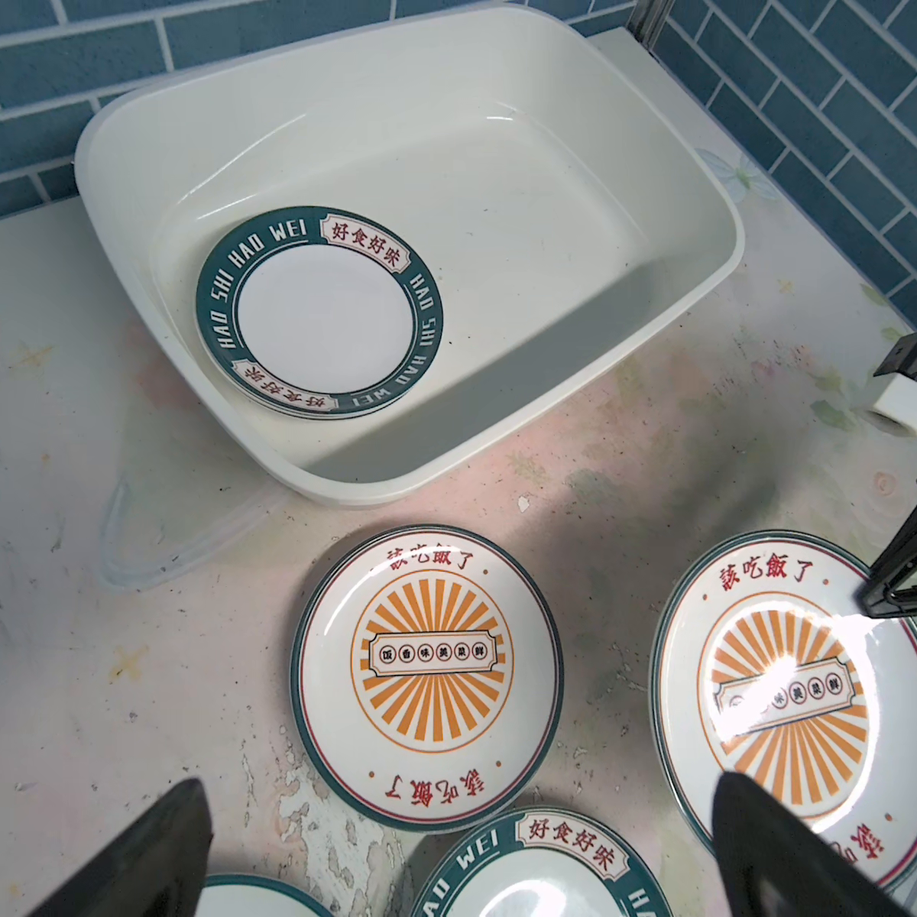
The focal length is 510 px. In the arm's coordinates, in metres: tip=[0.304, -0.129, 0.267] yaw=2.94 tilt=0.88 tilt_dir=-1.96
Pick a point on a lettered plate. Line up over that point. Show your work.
Lettered plate: at (796, 692)
Where the gripper would land: (372, 734)
Gap right in the picture ≈ 0.229 m
Gap up in the picture ≈ 0.021 m
Picture right, in the arm's axes = (cos(yaw), sin(yaw)) = (cos(2.94), sin(2.94)) = (-0.980, 0.200)
Picture up, in the arm's axes = (-sin(yaw), cos(yaw)) = (-0.200, -0.980)
Move = gap right × picture right + gap up × picture up = 0.229 × (-0.980, 0.200) + 0.021 × (-0.200, -0.980) = (-0.229, 0.025) m
New position = tip + move = (0.304, -0.129) + (-0.229, 0.025) = (0.075, -0.104) m
Length of the move = √((-0.229)² + 0.025²) = 0.230 m
Lined up before moving (within 0.02 m)? 0.230 ≥ 0.02, so no
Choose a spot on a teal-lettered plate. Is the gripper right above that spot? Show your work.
Teal-lettered plate: at (318, 310)
Where the gripper would land: (372, 734)
Gap right in the picture ≈ -0.063 m
Gap up in the picture ≈ 0.281 m
Picture right, in the arm's axes = (cos(yaw), sin(yaw)) = (cos(2.94), sin(2.94)) = (-0.980, 0.200)
Picture up, in the arm's axes = (-sin(yaw), cos(yaw)) = (-0.200, -0.980)
Move = gap right × picture right + gap up × picture up = -0.063 × (-0.980, 0.200) + 0.281 × (-0.200, -0.980) = (0.006, -0.288) m
New position = tip + move = (0.304, -0.129) + (0.006, -0.288) = (0.310, -0.417) m
Length of the move = √(0.006² + (-0.288)²) = 0.288 m
Lined up (within 0.02 m)? 0.288 ≥ 0.02, so no
